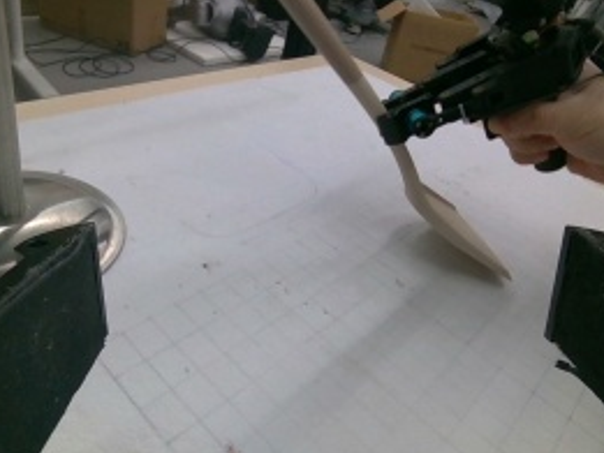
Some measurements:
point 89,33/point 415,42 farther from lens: point 415,42
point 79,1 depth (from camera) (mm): 2193
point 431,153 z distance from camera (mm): 622
